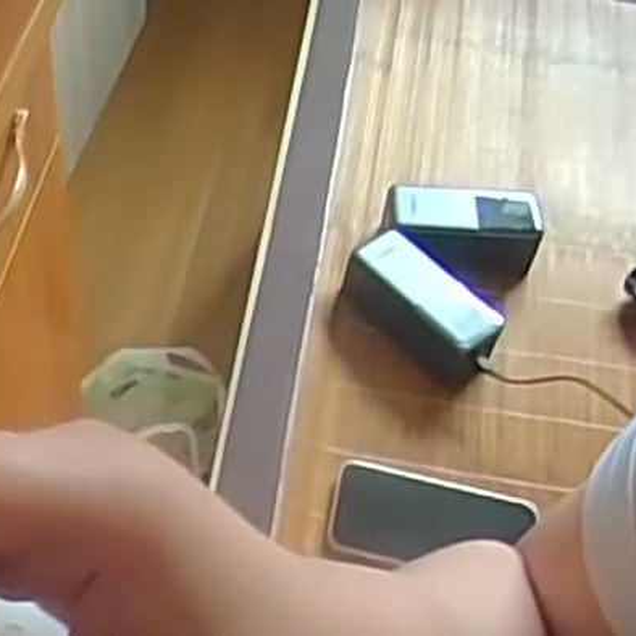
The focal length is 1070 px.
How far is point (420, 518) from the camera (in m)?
0.763
